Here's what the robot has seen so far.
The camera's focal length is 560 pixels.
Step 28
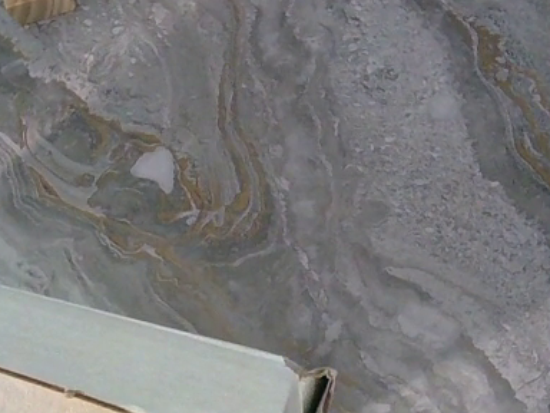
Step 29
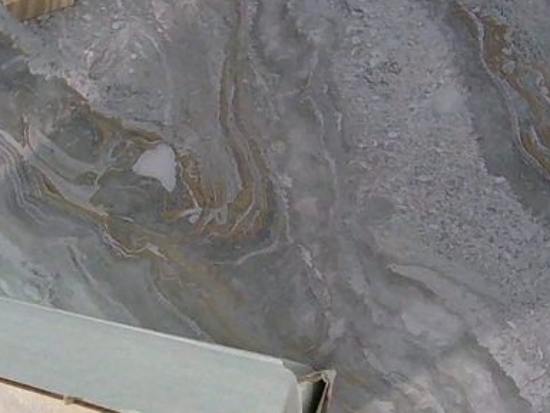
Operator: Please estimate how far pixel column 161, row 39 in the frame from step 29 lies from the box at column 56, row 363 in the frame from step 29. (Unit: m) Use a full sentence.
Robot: The distance from pixel column 161, row 39 in the frame from step 29 to the box at column 56, row 363 in the frame from step 29 is 0.198 meters.
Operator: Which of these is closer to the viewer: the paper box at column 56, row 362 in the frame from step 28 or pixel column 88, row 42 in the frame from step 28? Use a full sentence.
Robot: Measured from the camera, the closer of the paper box at column 56, row 362 in the frame from step 28 and pixel column 88, row 42 in the frame from step 28 is the paper box at column 56, row 362 in the frame from step 28.
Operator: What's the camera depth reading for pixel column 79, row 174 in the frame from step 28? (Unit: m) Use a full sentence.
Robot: Judging by eye, pixel column 79, row 174 in the frame from step 28 is 0.255 meters from the camera.
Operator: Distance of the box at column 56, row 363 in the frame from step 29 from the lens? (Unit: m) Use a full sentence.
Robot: Seen from the camera, the box at column 56, row 363 in the frame from step 29 lies at a depth of 0.093 meters.
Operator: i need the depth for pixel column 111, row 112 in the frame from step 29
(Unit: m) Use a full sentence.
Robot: The distance between the lens and pixel column 111, row 112 in the frame from step 29 is 0.258 meters.
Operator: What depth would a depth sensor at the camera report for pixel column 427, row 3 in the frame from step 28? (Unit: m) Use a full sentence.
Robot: The camera depth at pixel column 427, row 3 in the frame from step 28 is 0.255 meters.
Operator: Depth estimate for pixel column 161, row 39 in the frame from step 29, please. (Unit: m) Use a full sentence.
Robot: Pixel column 161, row 39 in the frame from step 29 lies at roughly 0.262 meters from the camera.
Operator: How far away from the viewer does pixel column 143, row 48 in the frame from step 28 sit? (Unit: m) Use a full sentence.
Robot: The distance between the lens and pixel column 143, row 48 in the frame from step 28 is 0.266 meters.
